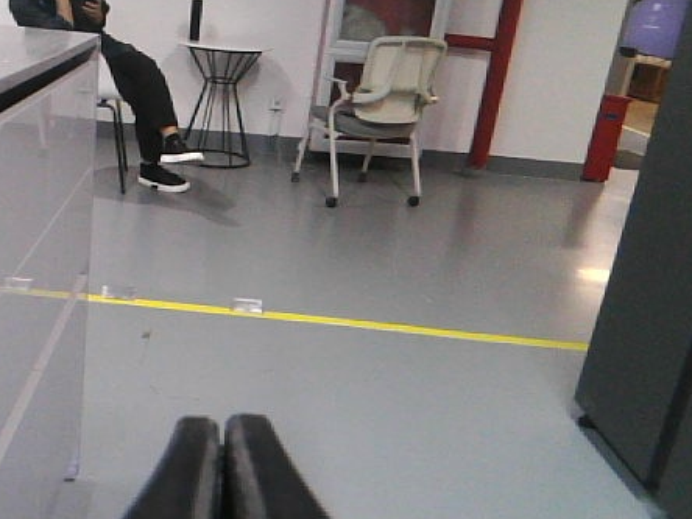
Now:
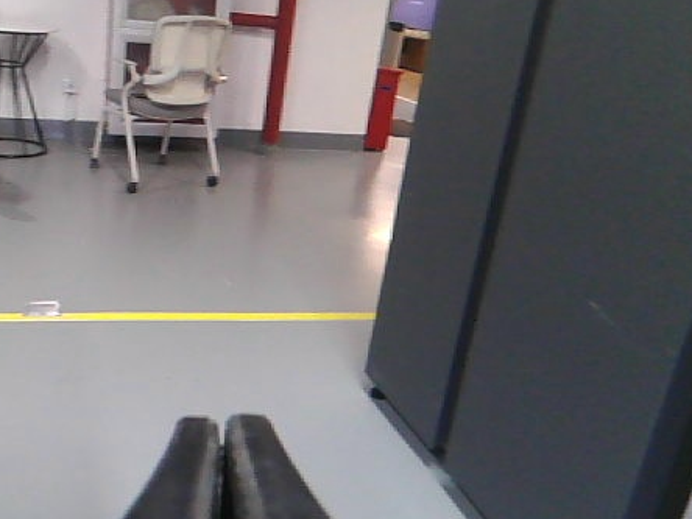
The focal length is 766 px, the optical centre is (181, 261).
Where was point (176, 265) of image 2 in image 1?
[375, 279]
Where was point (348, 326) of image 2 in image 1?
[557, 354]
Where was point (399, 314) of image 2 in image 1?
[617, 342]
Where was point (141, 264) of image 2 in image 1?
[340, 274]
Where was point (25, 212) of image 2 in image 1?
[230, 218]
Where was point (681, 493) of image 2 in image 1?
out of view
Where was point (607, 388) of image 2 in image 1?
out of view
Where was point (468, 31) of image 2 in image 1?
out of view
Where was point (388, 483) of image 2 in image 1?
[592, 508]
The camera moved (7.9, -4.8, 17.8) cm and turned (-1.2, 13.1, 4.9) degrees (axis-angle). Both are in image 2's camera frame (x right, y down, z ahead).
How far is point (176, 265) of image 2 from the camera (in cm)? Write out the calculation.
Match in image 1: (375, 279)
Lens distortion: small
With the camera's turn undone = (375, 279) rotated by (1.2, -13.1, -4.9) degrees = (196, 254)
Disparity in x = 196 − 176 = 20 px
Pixels from centre = 196 − 181 = 15 px
Depth = (focal length × move right − pixels from centre × move ahead) / disparity = (766 × 7.9 − 15 × 17.8) / 20 = (6051.4 − 267) / 20 = 5784.4 / 20 = 289.2 cm
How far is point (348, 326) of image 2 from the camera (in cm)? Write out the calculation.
Match in image 1: (557, 354)
Lens distortion: small
With the camera's turn undone = (557, 354) rotated by (1.2, -13.1, -4.9) degrees = (363, 308)
Disparity in y = 308 − 326 = -18 px
Pixels from centre = 308 − 261 = 47 px
Depth = (focal length × move down − pixels from centre × move ahead) / disparity = (766 × (-4.8) − 47 × 17.8) / (-18) = (-3676.8 − 836.6) / (-18) = -4513.4 / (-18) = 250.7 cm
